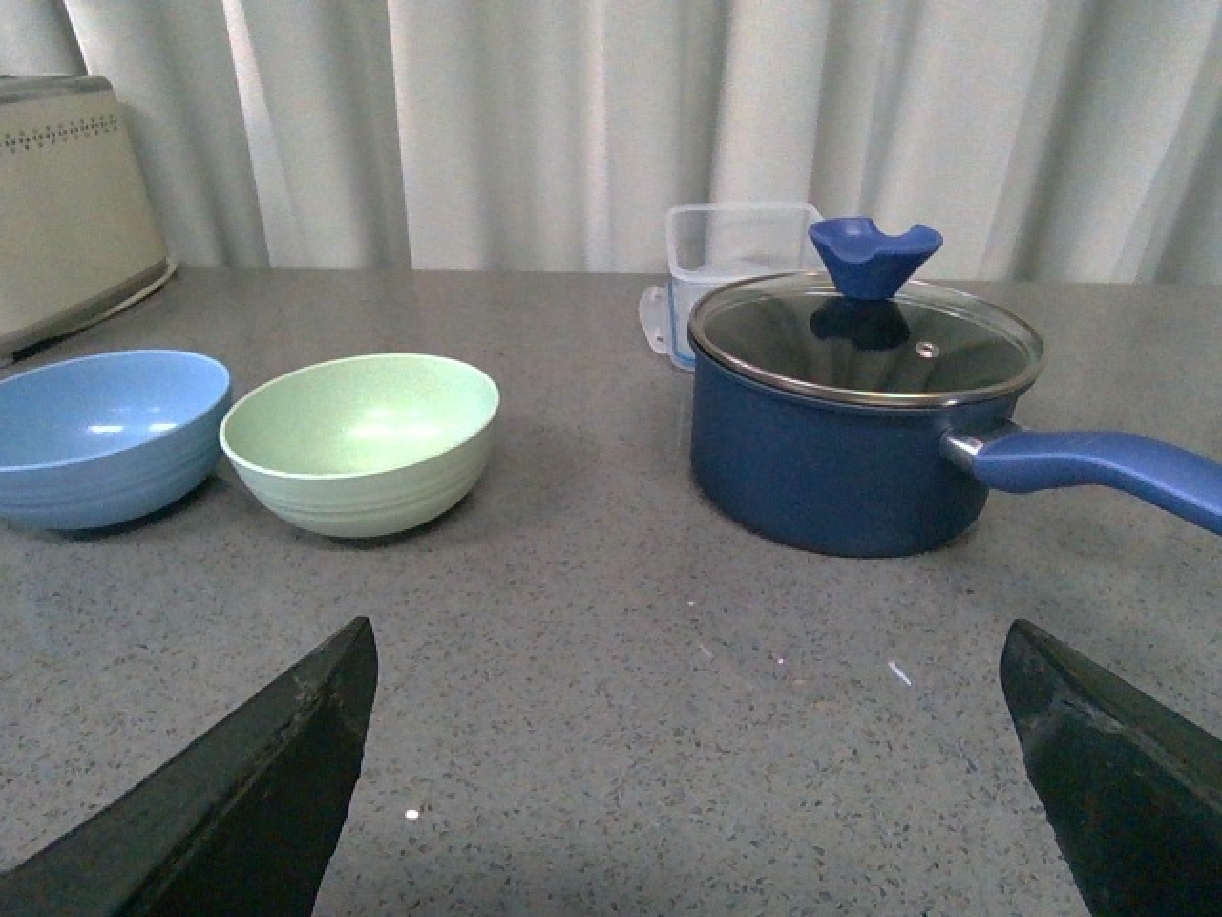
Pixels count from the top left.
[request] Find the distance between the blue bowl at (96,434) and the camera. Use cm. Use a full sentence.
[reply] The distance from the camera to the blue bowl at (96,434) is 42.6 cm.
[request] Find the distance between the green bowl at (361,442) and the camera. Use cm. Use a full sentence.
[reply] The distance from the camera to the green bowl at (361,442) is 42.3 cm.
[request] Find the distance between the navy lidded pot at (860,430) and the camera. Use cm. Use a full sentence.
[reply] The distance from the camera to the navy lidded pot at (860,430) is 31.8 cm.
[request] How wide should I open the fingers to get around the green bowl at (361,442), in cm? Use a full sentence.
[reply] The true width of the green bowl at (361,442) is 12.3 cm.
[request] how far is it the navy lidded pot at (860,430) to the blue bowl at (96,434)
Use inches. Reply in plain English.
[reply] Straight-line distance, the navy lidded pot at (860,430) to the blue bowl at (96,434): 16.2 in.
